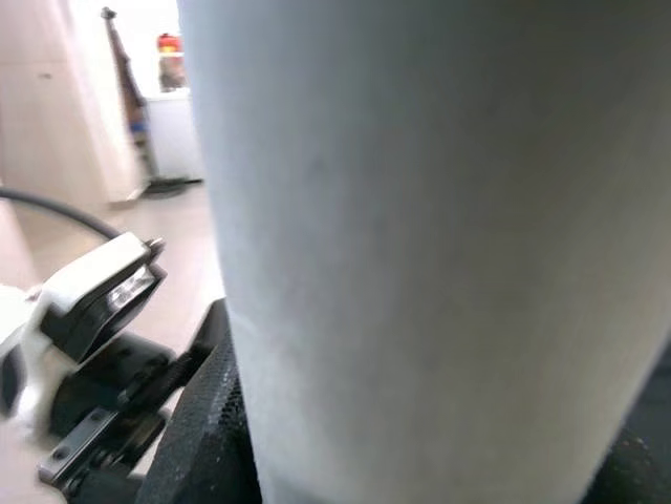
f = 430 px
| the spot at [326, 114] distance from lens | 0.044m |
| camera depth of the spot at [499, 445] | 0.057m |
| the spot at [552, 439] ↔ the spot at [275, 180] distance | 0.050m |
| depth to the spot at [237, 183] | 0.053m |
| measured distance the spot at [237, 183] to the spot at [499, 445] | 0.049m |
| the spot at [552, 439] depth (from camera) | 0.057m |
